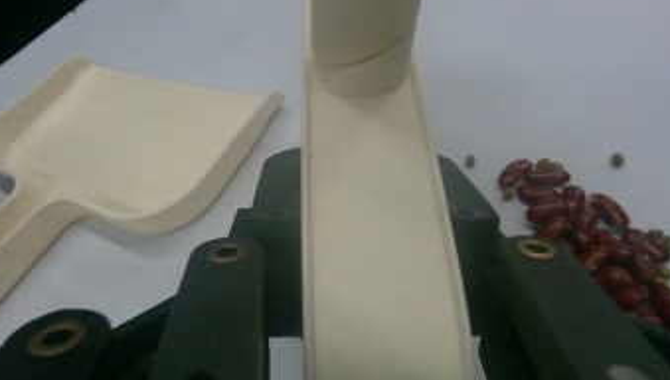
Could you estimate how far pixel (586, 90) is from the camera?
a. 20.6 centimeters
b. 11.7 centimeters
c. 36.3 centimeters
a
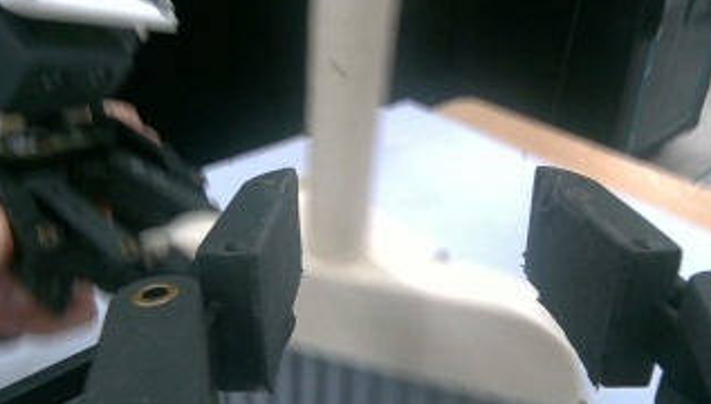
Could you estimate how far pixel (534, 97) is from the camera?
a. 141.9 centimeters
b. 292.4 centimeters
a
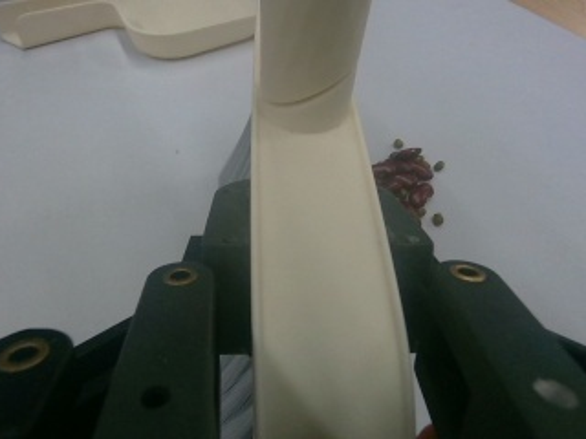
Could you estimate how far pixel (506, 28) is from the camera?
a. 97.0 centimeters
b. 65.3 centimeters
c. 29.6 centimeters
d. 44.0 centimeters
c
